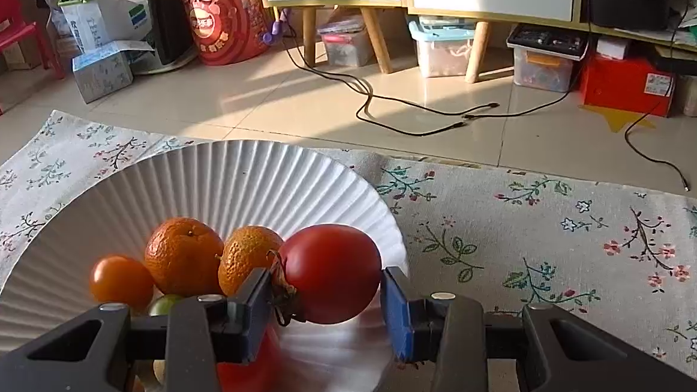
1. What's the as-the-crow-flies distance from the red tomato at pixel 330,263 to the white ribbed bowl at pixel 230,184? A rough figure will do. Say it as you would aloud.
Fourteen centimetres
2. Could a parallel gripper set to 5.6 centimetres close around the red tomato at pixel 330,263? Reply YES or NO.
YES
